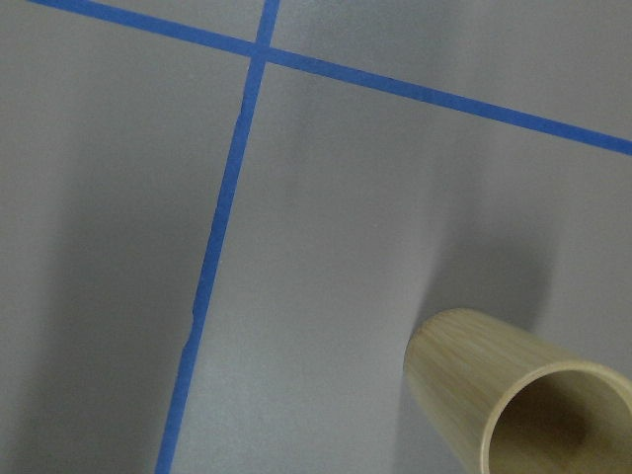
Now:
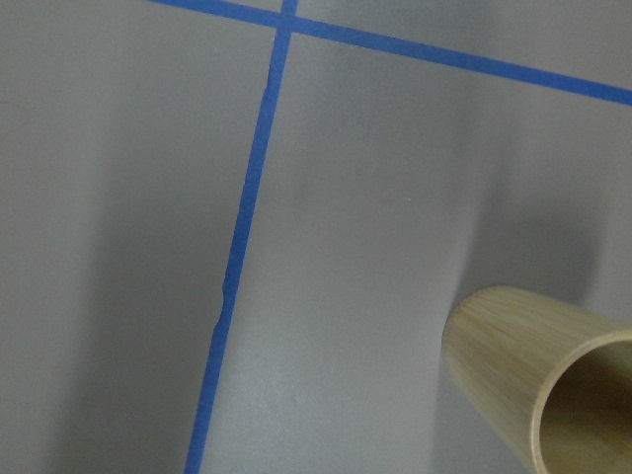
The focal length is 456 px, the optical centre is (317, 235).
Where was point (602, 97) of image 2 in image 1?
[555, 133]
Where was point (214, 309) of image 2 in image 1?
[184, 329]
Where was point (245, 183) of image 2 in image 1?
[217, 206]
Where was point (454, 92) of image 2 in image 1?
[419, 124]
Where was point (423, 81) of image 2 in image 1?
[390, 113]
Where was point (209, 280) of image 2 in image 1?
[180, 301]
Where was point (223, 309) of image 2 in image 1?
[193, 329]
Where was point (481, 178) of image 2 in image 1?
[443, 206]
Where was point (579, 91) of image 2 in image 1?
[534, 127]
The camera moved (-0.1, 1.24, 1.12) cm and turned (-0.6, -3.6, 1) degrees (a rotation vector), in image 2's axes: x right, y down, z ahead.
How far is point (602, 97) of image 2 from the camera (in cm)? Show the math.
In image 1: (555, 133)
Lens distortion: small
With the camera's turn undone = (555, 133) rotated by (0.6, 3.6, -1) degrees = (591, 120)
Shift in y = 120 - 97 = 23 px
Pixels from centre = 120 - 235 = -115 px
Depth = (focal length × move down - pixels from centre × move ahead) / shift = (456 × 1.24 - (-115) × 1.12) / 23 = (565.44 - (-128.8)) / 23 = 694.24 / 23 = 30.2 cm
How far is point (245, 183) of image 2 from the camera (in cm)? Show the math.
In image 1: (217, 206)
Lens distortion: small
With the camera's turn undone = (217, 206) rotated by (0.6, 3.6, -1) degrees = (246, 203)
Shift in y = 203 - 183 = 20 px
Pixels from centre = 203 - 235 = -32 px
Depth = (focal length × move down - pixels from centre × move ahead) / shift = (456 × 1.24 - (-32) × 1.12) / 20 = (565.44 - (-35.84)) / 20 = 601.28 / 20 = 30.1 cm
